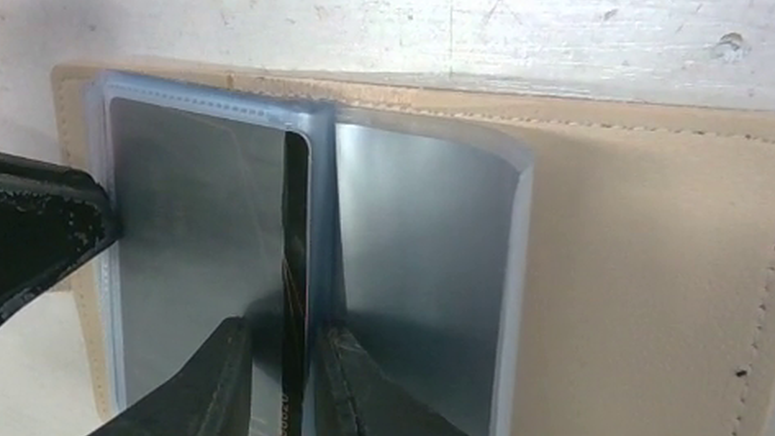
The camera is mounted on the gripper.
(1) Sideways distance, fingertips to the tan card holder at (675, 187)?
Solution: Right: 6.0 cm
(2) From this vantage point, how far off is the tan card holder at (675, 187)?
Solution: 10.5 cm
